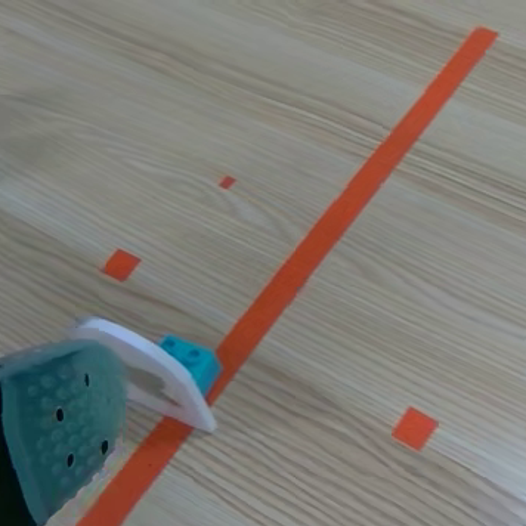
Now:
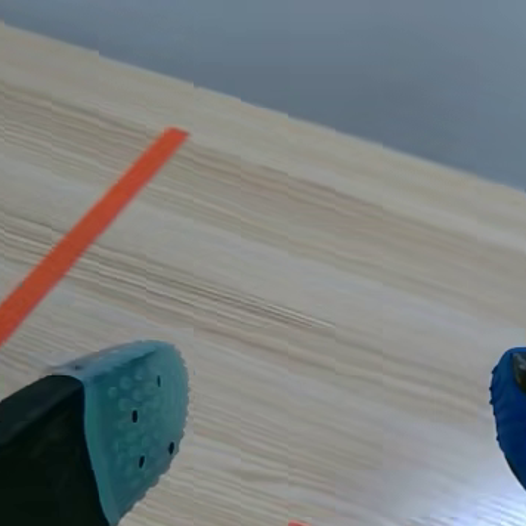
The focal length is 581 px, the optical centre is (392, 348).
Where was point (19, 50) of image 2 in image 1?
out of view
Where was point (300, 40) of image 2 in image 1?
out of view
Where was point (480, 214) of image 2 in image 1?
out of view
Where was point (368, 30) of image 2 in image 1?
out of view
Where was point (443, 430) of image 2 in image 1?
out of view
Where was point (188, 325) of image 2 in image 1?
[511, 225]
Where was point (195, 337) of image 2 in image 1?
[519, 237]
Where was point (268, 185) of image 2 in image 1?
out of view
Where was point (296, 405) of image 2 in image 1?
out of view
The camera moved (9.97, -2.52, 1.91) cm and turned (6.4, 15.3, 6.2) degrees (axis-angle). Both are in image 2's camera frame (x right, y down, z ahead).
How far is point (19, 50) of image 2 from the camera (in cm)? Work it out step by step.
In image 1: out of view, so can't triangulate
Depth by eye ≈ 49.5 cm
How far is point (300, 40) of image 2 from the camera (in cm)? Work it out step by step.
In image 1: out of view, so can't triangulate
Depth by eye ≈ 103.2 cm
